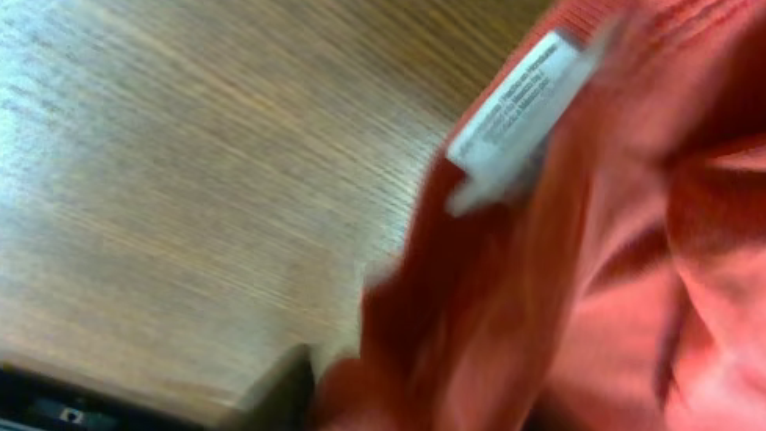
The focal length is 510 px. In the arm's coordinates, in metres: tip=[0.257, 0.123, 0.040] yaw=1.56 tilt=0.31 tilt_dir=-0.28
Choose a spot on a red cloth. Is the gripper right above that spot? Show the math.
Red cloth: pixel (639, 298)
Spot straight below the gripper: (419, 197)
Error right in the picture ≈ 0.060 m
Error up in the picture ≈ -0.024 m
Picture right, in the arm's axes = (cos(yaw), sin(yaw)) = (cos(1.56), sin(1.56)) = (0.011, 1.000)
Picture up, in the arm's axes = (-sin(yaw), cos(yaw)) = (-1.000, 0.011)
Move = error right · picture right + error up · picture up = 0.060 · (0.011, 1.000) + (-0.024) · (-1.000, 0.011) = (0.025, 0.060) m
Goal = tip + move = (0.257, 0.123) + (0.025, 0.060) = (0.282, 0.183) m
Length of the move = √(0.025² + 0.060²) = 0.065 m
Lined up (within 0.02 m)? 0.065 ≥ 0.02, so no
